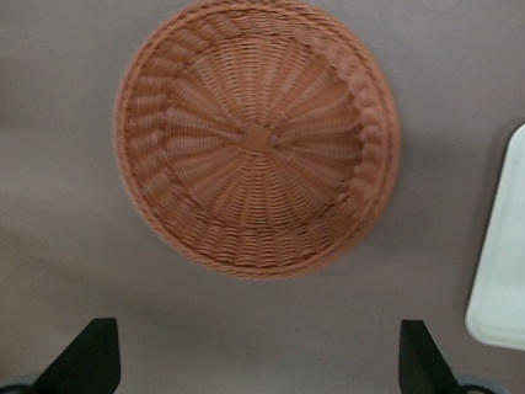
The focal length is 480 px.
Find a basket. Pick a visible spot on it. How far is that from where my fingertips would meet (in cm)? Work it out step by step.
Where the fingertips would meet: pixel (263, 326), depth: about 16.3 cm
Basket: pixel (258, 137), depth: about 51.8 cm
Ahead = object depth - fingertip depth = 51.8 - 16.3 = 35.5 cm
Right of the fingertips: about -3.1 cm
Down from the fingertips: about -9.2 cm
Distance = sqrt(ahead^2 + right^2 + down^2) = sqrt(35.5^2 + (-3.1)^2 + (-9.2)^2) = 36.8 cm
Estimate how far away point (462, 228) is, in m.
0.530
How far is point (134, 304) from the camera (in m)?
0.609
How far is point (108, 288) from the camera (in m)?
0.608
